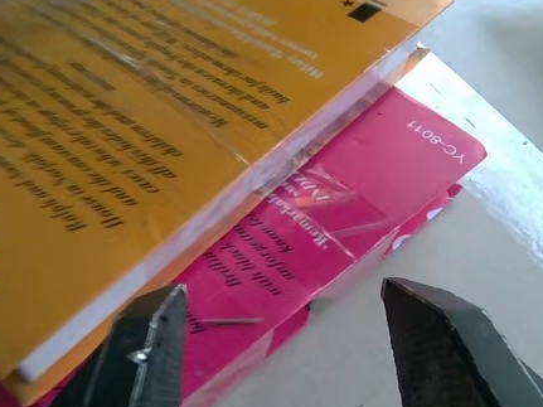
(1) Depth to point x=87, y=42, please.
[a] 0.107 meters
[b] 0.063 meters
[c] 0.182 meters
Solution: c
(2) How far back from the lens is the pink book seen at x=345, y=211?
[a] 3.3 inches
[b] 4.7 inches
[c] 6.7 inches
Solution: c
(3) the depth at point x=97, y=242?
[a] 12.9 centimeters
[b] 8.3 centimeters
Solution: a
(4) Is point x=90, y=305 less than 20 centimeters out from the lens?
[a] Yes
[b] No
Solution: a
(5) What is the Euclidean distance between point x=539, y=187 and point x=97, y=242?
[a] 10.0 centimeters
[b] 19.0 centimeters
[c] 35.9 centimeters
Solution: b
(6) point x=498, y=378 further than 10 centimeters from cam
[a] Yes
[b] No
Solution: b
